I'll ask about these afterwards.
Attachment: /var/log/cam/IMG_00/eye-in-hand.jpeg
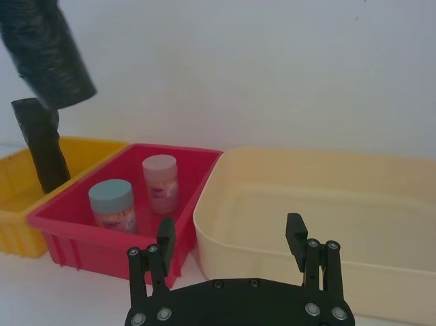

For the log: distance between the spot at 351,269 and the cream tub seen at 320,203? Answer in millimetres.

approximately 209 mm

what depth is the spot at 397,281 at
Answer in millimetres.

approximately 229 mm

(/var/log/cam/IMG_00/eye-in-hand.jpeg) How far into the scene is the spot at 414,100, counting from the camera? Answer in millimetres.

approximately 419 mm

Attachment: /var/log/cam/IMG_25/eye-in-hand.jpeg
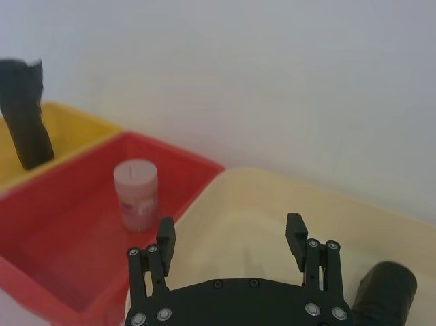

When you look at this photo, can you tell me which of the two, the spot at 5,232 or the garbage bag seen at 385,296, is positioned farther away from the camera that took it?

the spot at 5,232

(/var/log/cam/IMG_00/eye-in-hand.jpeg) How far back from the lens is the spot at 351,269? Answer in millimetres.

approximately 233 mm

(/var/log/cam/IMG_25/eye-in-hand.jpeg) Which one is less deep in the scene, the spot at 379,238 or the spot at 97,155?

the spot at 379,238

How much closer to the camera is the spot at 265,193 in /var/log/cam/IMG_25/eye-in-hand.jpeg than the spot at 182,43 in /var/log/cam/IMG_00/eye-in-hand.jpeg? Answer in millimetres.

125 mm

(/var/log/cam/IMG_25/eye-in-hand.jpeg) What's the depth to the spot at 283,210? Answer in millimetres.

approximately 352 mm

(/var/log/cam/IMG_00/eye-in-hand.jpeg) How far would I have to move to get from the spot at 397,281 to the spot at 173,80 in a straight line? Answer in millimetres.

approximately 455 mm

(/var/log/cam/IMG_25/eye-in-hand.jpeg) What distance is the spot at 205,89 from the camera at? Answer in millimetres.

approximately 412 mm

